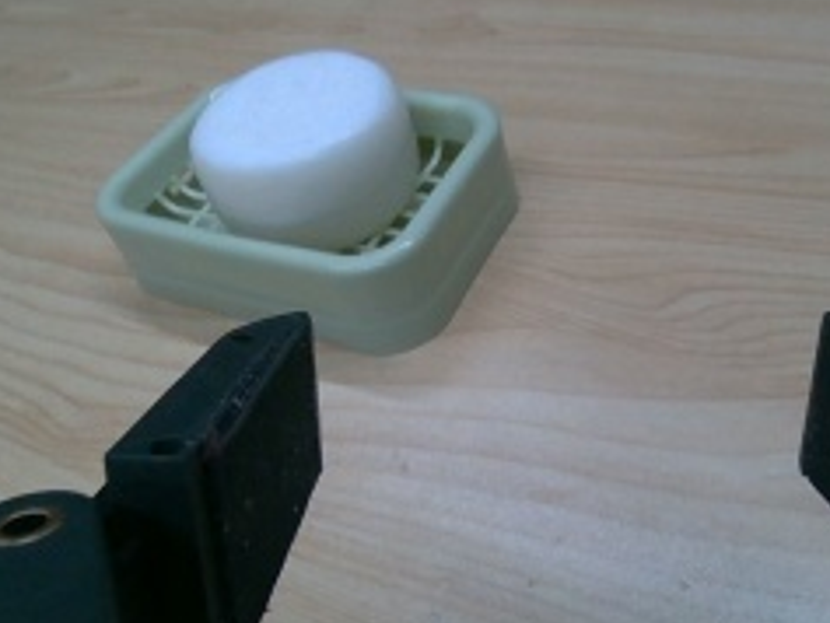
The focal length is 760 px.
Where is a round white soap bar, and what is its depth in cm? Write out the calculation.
Pixel: (302, 134)
Opposite edges: (190, 150), (415, 150)
Size in the image = 415 − 190 = 225 px
Actual size ≈ 6.5 cm
Depth = focal length × actual size / size in the image = 760 × 6.5 / 225 = 22.0 cm
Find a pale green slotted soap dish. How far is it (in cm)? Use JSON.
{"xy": [379, 292], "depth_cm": 20.6}
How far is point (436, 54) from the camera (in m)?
0.33
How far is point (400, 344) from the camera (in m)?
0.22
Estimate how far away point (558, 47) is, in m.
0.32
